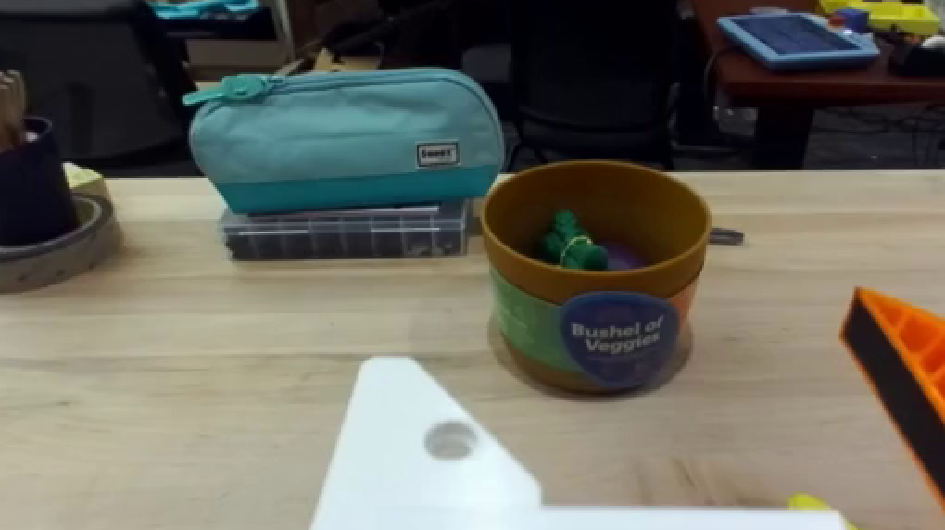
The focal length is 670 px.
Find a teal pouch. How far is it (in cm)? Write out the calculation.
Pixel: (315, 141)
Edge pixels: (191, 146), (500, 135)
Span in the image = sqrt((500 - 191)^2 + (146 - 135)^2) = 309 px
Real span ≈ 23.2 cm
Distance = focal length * real span / span in the image = 670 * 23.2 / 309 = 50.3 cm
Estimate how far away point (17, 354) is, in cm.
43.5
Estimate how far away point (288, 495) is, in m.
0.345
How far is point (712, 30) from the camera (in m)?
1.463
